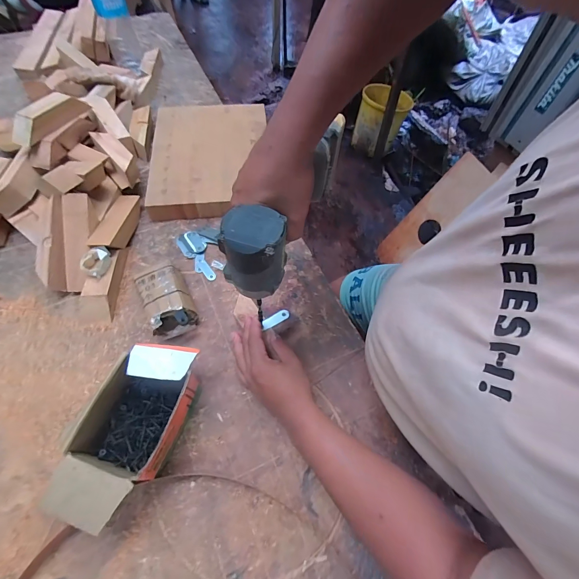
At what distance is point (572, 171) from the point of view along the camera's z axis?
163 millimetres

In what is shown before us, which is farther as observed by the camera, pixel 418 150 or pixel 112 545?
pixel 418 150

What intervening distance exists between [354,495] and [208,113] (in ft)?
2.664

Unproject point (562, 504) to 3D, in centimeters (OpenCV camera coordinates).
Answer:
(13.1, 10.3, 15.0)

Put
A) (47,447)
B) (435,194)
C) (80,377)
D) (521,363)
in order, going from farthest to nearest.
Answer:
(435,194)
(80,377)
(47,447)
(521,363)

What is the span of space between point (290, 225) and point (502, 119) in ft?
3.778

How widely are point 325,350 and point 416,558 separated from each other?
0.269 m

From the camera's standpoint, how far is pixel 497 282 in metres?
0.212

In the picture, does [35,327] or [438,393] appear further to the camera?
[35,327]

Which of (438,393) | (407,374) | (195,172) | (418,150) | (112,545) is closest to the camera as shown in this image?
(438,393)

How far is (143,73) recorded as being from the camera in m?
0.850

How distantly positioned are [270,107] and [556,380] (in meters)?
2.734

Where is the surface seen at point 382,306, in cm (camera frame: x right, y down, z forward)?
(10.8, 2.0, 36.4)

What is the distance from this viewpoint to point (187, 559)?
0.366 metres

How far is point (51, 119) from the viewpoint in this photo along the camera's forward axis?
23.22 inches

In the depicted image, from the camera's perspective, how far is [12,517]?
15.03 inches

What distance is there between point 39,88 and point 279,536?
0.890 metres

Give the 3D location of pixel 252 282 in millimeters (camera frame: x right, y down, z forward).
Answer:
(-37, -7, 315)

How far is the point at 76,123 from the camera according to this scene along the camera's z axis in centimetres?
62.8

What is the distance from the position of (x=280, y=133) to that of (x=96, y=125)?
24.19 inches

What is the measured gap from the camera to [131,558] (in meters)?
0.365

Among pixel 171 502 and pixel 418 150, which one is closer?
pixel 171 502

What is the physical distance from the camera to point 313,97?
252 millimetres
